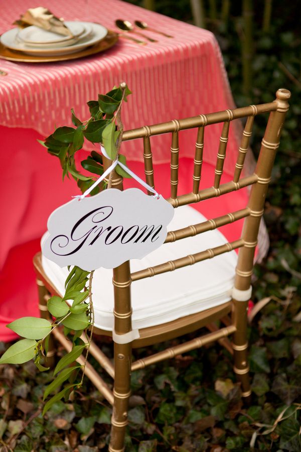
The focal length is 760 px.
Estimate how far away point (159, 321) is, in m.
1.810
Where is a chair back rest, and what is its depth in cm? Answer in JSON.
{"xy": [218, 187], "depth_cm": 165.5}
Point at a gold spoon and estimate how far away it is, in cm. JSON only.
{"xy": [131, 29], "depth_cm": 222.6}
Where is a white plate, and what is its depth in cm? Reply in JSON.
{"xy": [61, 42], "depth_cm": 202.5}
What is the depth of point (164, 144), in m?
2.352
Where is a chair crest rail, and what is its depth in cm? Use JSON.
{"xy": [197, 121], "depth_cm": 152.6}
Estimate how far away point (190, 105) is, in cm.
227.9
